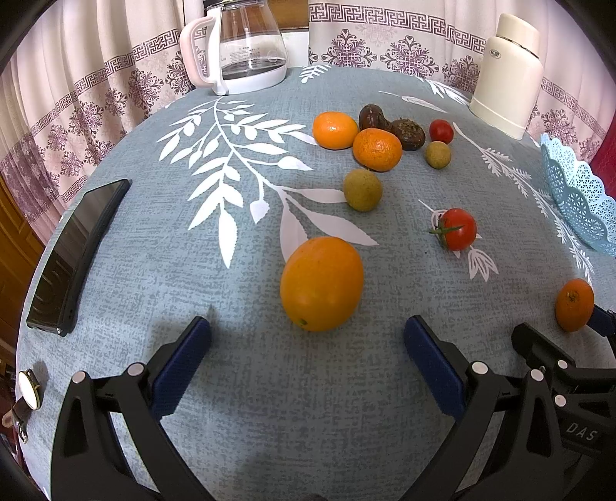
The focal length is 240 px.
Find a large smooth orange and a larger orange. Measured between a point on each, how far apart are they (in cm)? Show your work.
Large smooth orange: at (334, 129), depth ≈ 18.1 cm
Larger orange: at (322, 282), depth ≈ 9.1 cm
Gap across the image ≈ 11.7 cm
Depth gap = 18.1 − 9.1 = 9.0 cm
Distance = √(gap across the image² + depth gap²) = √(11.7² + 9.0²) = 14.8 cm
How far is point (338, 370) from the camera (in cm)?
9.7
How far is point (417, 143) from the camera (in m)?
0.193
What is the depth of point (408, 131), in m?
0.191
